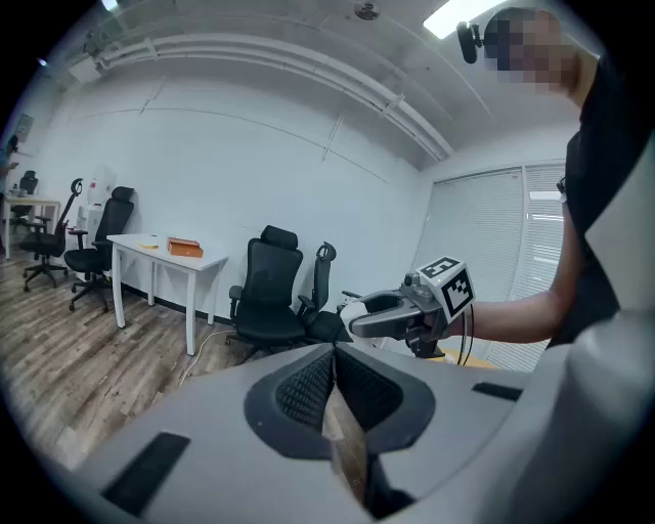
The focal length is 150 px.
Of the surface at (195, 324) and the surface at (439, 161), is the latter farther from the camera? Return a boolean.
True
Please tell me the depth of the surface at (218, 341) as seen from the camera. Reply in plain English.
About 1.17 meters.
From this vantage point, how far off is the surface at (226, 180)? Reply in plain English.
Roughly 1.23 meters from the viewpoint.
